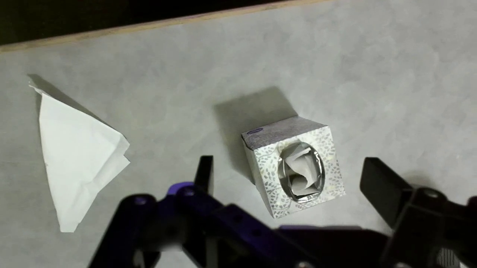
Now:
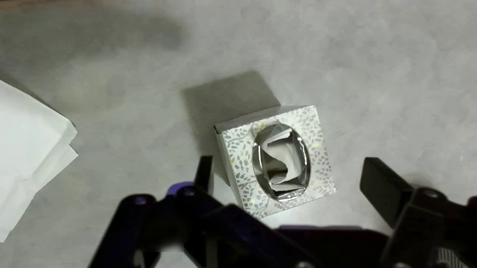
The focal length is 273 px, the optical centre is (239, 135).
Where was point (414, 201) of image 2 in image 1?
on the gripper
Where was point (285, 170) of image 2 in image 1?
[303, 177]
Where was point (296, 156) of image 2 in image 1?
[313, 167]
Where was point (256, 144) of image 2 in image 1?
[281, 159]
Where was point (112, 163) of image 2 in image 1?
[157, 168]
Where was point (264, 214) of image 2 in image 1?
[287, 213]
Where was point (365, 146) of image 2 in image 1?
[371, 148]
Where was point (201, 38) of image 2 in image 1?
[229, 61]
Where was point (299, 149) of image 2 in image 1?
[315, 161]
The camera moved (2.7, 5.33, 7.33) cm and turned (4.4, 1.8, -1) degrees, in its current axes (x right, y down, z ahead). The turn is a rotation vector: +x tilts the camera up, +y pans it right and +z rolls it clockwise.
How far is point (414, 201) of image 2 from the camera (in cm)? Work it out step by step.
Same point in image 1: it moves with the camera, so can't triangulate
Estimated depth ≈ 10.9 cm
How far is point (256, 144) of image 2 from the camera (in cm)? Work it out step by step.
Same point in image 1: (281, 159)
Lens distortion: small
With the camera's turn undone = (281, 159) rotated by (-4.4, -1.8, 1) degrees = (272, 181)
Parallax in y = 181 - 144 = 37 px
Pixels from centre = 181 - 135 = 46 px
Depth = (focal length · move down - pixels from centre · move ahead) / parallax = (273 · 5.33 - 46 · 7.33) / 37 = (1455.09 - 337.18) / 37 = 1117.91 / 37 = 30.2 cm
